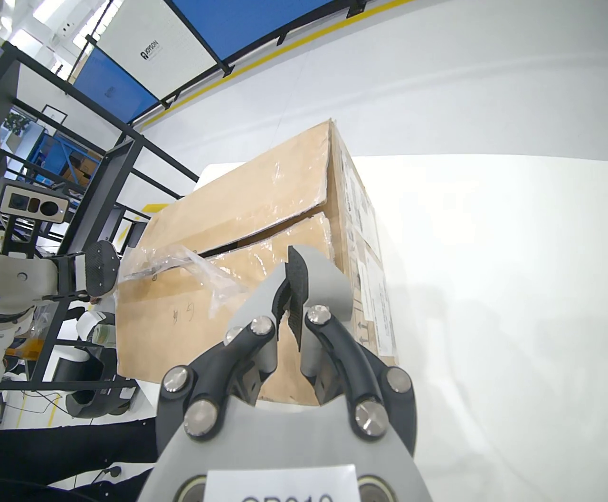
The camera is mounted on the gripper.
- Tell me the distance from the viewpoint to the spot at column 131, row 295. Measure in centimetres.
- 29.3 cm.
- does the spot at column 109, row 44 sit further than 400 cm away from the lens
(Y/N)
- N.
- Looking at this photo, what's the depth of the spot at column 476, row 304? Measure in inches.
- 9.8 in.
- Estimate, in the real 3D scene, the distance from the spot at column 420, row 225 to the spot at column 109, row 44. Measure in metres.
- 3.659 m.
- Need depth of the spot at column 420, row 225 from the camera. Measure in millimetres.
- 303 mm.
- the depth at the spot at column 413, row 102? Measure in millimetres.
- 1053 mm.
